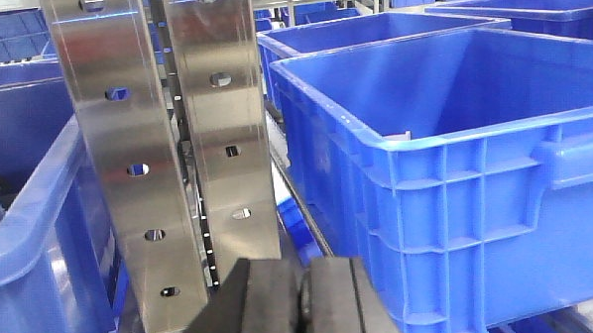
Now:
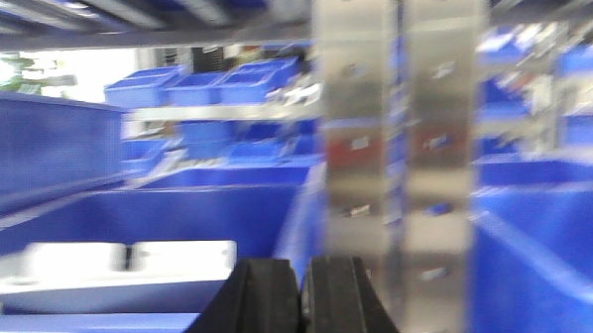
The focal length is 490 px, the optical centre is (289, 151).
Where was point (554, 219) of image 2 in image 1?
[369, 73]
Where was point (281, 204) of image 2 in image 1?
hidden
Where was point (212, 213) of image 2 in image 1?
[0, 120]
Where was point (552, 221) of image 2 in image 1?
[368, 75]
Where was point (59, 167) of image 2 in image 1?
out of view
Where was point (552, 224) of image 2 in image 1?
[368, 78]
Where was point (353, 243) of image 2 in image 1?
[126, 134]
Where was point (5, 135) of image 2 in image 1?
out of view
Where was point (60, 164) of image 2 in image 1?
out of view
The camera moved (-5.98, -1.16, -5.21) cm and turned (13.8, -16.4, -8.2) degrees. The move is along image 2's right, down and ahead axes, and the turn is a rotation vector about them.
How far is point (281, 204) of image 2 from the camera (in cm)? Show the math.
Match in image 1: hidden, so can't triangulate
Depth by eye ≈ 76.6 cm
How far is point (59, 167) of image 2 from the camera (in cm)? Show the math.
Match in image 1: out of view, so can't triangulate
Depth by eye ≈ 78.0 cm
